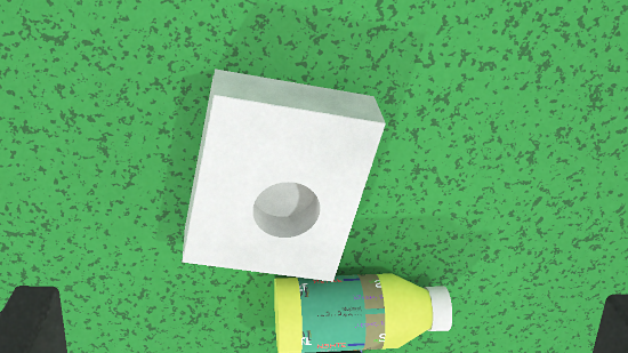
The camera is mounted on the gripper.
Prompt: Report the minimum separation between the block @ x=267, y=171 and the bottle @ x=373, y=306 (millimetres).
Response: 12mm

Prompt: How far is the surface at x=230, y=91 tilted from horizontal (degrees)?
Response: 89°

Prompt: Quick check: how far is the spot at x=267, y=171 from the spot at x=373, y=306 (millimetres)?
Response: 123mm

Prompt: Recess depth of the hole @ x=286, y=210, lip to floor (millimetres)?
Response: 22mm

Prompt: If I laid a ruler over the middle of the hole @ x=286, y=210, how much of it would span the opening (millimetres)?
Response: 41mm

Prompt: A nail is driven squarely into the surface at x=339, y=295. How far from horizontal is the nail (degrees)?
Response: 19°

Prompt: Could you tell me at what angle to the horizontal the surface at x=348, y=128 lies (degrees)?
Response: 0°

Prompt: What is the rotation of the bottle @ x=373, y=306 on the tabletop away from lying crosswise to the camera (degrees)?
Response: 2°

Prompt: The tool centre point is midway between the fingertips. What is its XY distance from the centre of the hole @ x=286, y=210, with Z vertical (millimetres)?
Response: 160mm

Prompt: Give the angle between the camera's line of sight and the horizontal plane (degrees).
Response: 57°

